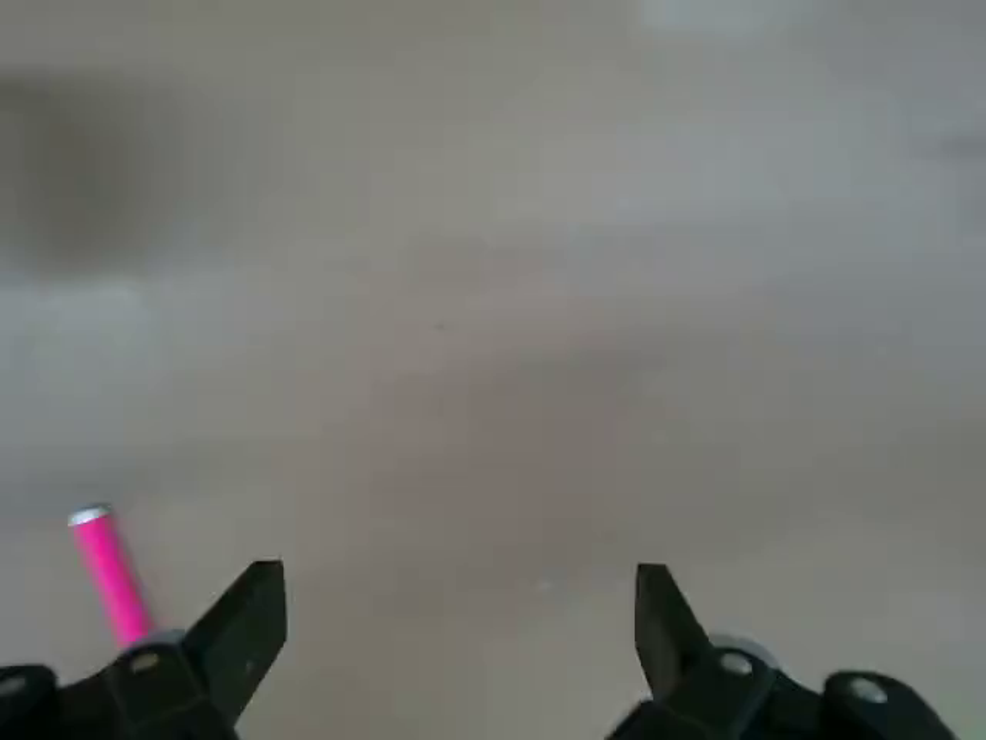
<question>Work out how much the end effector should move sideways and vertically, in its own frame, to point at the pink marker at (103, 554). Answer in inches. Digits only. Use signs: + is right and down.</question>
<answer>[-9.8, 3.6]</answer>
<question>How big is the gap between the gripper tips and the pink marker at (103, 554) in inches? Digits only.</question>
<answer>13.5</answer>
